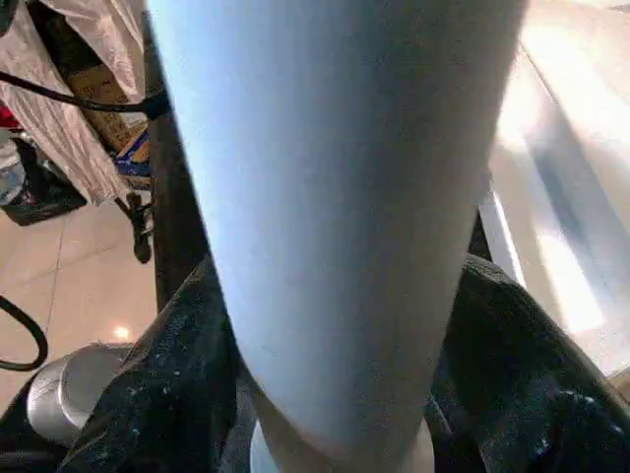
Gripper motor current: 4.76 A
### Tell me how far into the scene pixel 198,343 sits, measured from the camera.
6.6 cm.

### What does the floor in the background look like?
It is a shiny floor of pale tiles.

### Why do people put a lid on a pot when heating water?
A lid keeps the heat in, so the water boils sooner.

### What distance is pixel 205,285 from the camera at?
7.8 cm.

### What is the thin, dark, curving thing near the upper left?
A black cable.

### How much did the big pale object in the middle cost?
Can't tell from the photo.

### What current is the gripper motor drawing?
4.76 A

### Tell me how far into the scene the spot at pixel 334,227 sits, measured from the camera.
5.0 cm.

